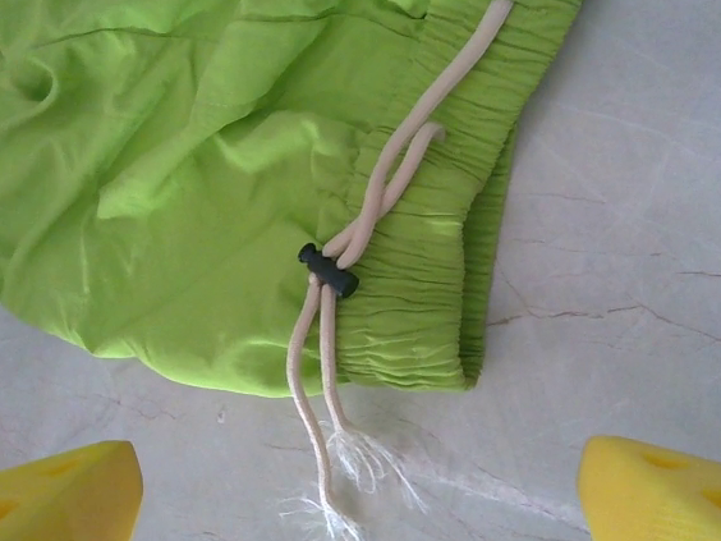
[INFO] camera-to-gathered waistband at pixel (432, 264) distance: 17.5 cm
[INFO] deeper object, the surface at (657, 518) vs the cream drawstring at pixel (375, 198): The cream drawstring at pixel (375, 198)
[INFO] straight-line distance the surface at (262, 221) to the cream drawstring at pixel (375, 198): 7.3 cm
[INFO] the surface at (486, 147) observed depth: 17.5 cm
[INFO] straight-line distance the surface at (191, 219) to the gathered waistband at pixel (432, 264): 13.4 cm
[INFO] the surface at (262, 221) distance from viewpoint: 22.5 cm
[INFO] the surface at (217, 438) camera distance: 26.7 cm
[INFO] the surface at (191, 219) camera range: 24.9 cm
